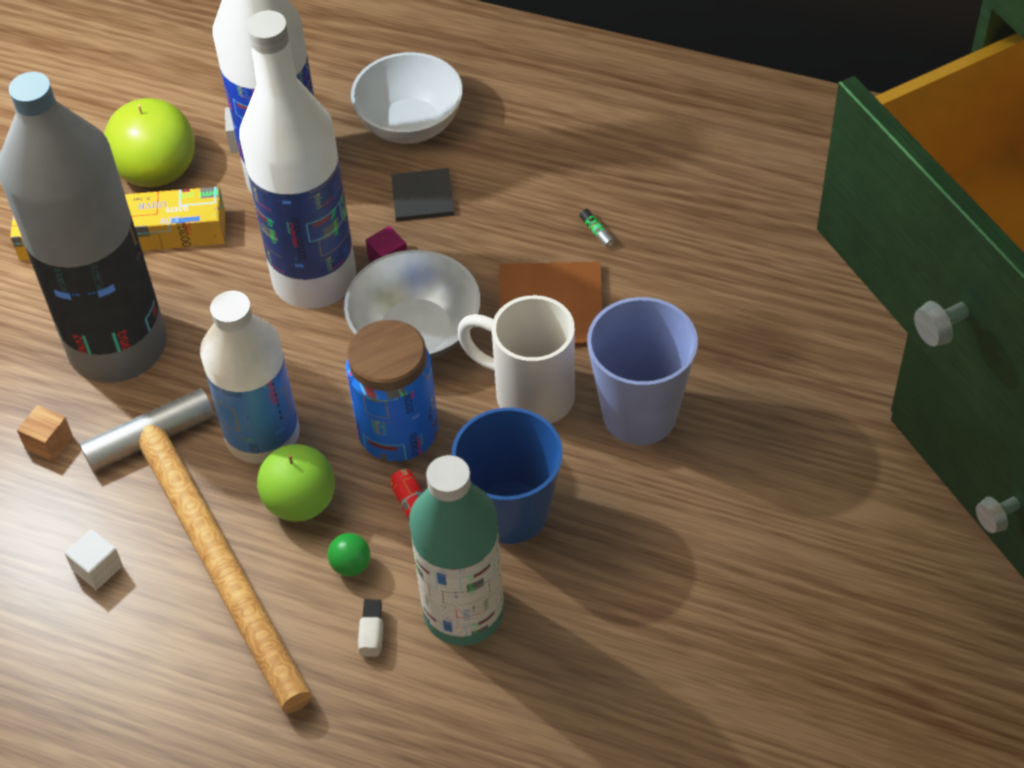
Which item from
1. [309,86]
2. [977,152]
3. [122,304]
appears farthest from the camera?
[309,86]

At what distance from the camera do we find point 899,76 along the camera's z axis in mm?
1807

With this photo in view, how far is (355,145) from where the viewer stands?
174.6 centimetres

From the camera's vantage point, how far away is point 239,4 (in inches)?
60.30

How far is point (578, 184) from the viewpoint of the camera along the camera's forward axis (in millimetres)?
1707

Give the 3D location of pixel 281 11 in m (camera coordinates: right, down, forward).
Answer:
(-0.193, -0.312, 1.549)

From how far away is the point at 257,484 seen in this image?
1.48 m

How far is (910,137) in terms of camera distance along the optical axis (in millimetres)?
1110

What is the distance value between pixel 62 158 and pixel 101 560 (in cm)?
31.5

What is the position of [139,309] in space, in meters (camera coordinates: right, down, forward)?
(-0.311, -0.062, 1.543)

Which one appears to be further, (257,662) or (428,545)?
(257,662)

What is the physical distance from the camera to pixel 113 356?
1.56m

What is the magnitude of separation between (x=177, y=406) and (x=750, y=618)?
50.3 cm

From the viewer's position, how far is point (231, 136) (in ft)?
5.67

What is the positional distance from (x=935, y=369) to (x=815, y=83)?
451mm

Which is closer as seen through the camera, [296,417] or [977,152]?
[977,152]

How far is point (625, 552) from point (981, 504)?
279 millimetres
